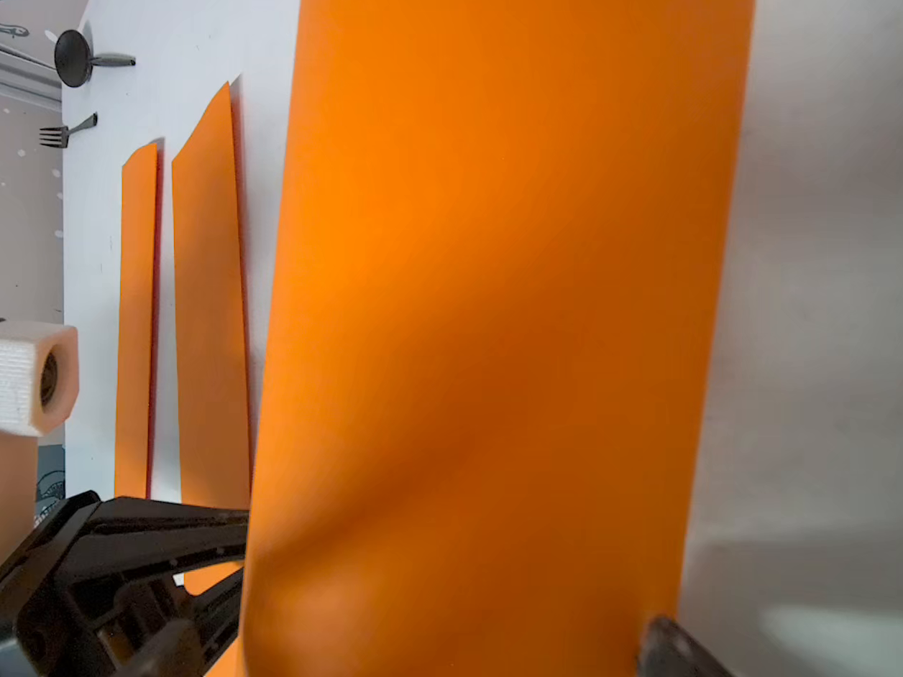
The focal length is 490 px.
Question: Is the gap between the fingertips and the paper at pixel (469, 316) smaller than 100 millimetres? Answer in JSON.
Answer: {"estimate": true}

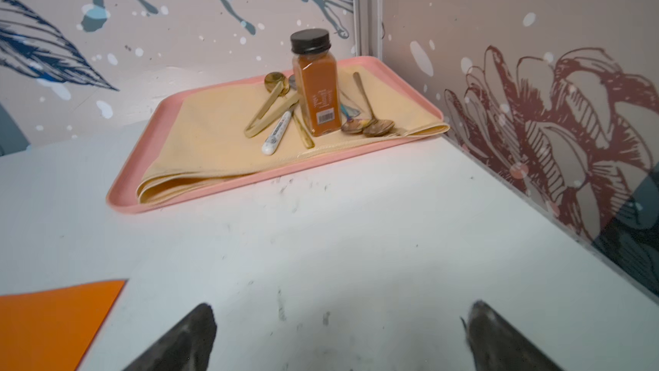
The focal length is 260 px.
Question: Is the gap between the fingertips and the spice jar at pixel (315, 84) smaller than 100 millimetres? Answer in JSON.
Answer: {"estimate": false}

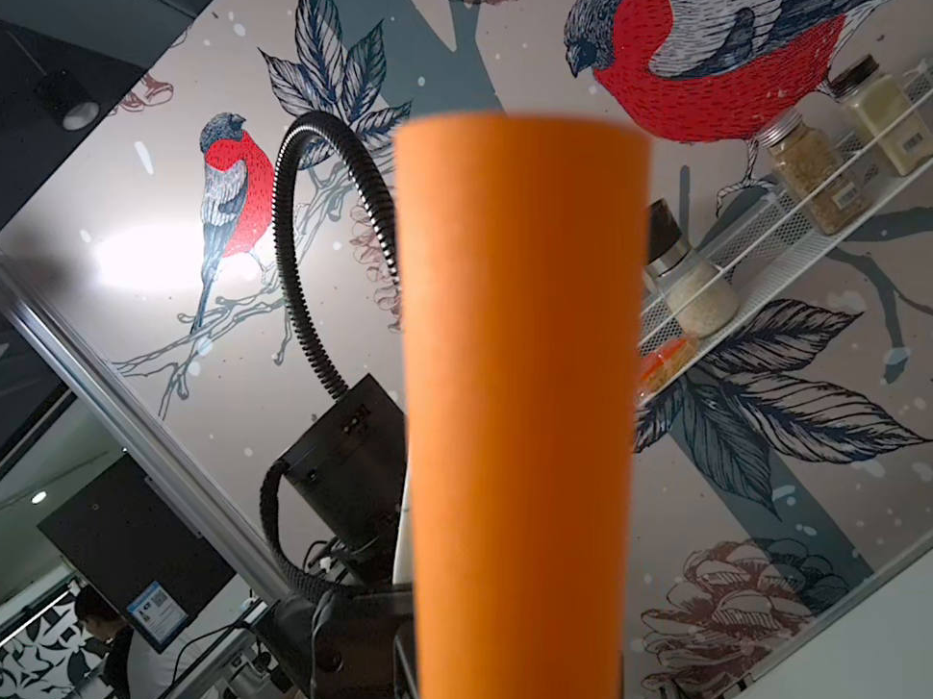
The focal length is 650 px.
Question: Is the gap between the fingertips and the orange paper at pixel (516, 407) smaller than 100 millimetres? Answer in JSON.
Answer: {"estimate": true}

